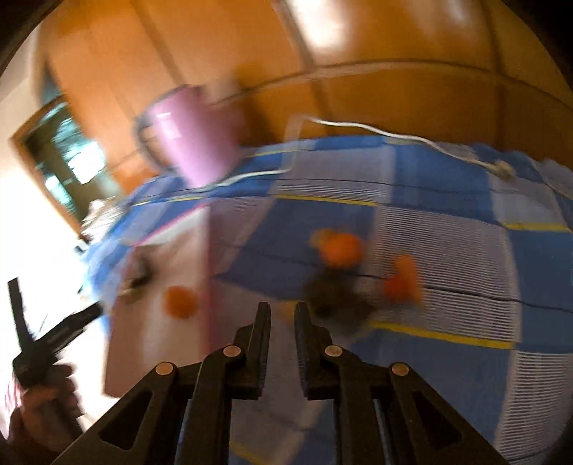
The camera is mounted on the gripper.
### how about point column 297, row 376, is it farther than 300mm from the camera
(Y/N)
N

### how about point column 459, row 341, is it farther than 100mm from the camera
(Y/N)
Y

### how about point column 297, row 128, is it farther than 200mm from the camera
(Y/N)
Y

